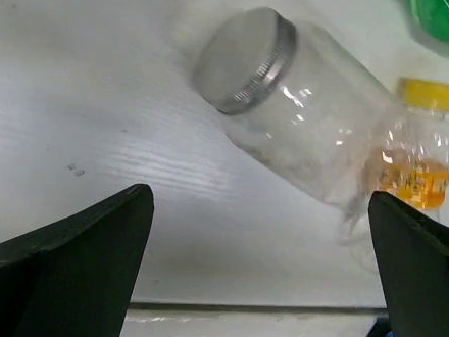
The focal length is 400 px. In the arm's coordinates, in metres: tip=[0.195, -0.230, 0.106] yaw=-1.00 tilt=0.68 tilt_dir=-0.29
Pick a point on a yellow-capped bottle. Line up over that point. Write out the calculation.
Yellow-capped bottle: pixel (411, 172)
Going straight down, the gripper lands at: (175, 119)
Offset right in the image ≈ 0.145 m
Offset up in the image ≈ -0.052 m
Image right, in the arm's axes = (cos(yaw), sin(yaw)) = (cos(-1.00), sin(-1.00)) = (0.540, -0.841)
Image up, in the arm's axes = (-sin(yaw), cos(yaw)) = (0.841, 0.540)
Move = offset right × image right + offset up × image up = 0.145 × (0.540, -0.841) + (-0.052) × (0.841, 0.540) = (0.035, -0.150) m
New position = tip + move = (0.195, -0.230) + (0.035, -0.150) = (0.230, -0.380) m
Distance to move = √(0.035² + (-0.150)²) = 0.154 m
Lined up already (within 0.02 m)? 0.154 ≥ 0.02, so no
